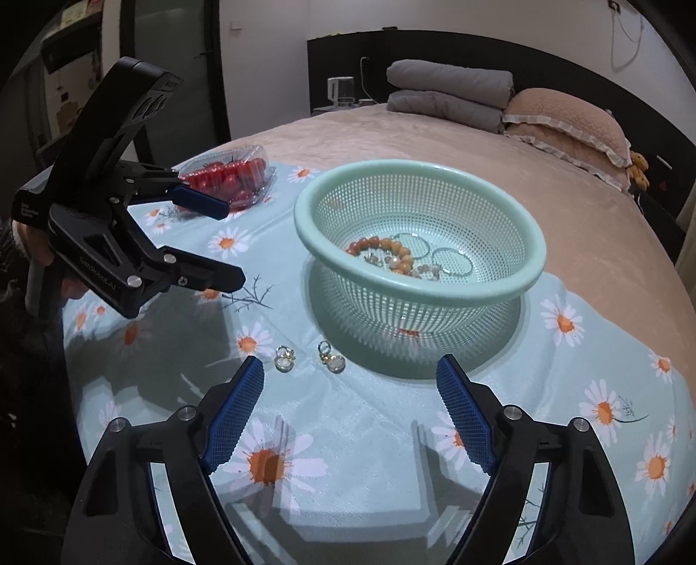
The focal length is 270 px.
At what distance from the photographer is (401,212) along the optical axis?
0.988 feet

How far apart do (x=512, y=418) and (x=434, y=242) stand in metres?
0.246

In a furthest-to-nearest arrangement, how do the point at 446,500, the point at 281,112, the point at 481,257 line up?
the point at 281,112 > the point at 481,257 > the point at 446,500

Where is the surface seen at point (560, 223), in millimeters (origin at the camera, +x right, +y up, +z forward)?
(362, 112, 336)

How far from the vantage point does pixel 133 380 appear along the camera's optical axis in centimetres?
16.6

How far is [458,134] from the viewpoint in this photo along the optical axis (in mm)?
756

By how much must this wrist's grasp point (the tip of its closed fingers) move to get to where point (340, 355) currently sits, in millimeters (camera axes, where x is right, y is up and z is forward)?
(-6, -13, 68)

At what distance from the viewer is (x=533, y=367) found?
0.559ft

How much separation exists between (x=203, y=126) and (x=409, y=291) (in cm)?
197.6

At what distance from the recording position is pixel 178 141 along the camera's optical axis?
1319 mm

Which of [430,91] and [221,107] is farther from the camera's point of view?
[221,107]

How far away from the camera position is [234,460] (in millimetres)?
134

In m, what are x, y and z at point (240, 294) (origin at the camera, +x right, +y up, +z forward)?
(-0.100, -0.004, 0.239)

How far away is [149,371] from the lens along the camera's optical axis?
0.174m

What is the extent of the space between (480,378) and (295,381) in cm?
13.7

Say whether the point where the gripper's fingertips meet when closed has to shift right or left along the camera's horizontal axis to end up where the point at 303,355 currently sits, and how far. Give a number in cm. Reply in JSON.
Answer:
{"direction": "left", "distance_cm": 3.4}

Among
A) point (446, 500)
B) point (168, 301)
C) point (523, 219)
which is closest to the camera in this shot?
point (446, 500)

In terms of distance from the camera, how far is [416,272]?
24.6 cm

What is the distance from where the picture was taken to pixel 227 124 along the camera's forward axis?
5.006ft

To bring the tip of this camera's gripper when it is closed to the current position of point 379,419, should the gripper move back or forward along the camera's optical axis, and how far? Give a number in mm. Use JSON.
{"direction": "forward", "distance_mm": 32}

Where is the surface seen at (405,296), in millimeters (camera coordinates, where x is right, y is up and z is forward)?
(31, -3, 137)

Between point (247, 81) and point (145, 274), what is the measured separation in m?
2.119

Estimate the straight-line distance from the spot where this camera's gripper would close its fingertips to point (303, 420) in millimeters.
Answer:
64

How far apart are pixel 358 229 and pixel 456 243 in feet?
0.371

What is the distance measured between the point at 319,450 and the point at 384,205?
254 mm

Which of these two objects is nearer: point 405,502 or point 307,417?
point 405,502

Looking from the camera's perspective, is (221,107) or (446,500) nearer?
(446,500)
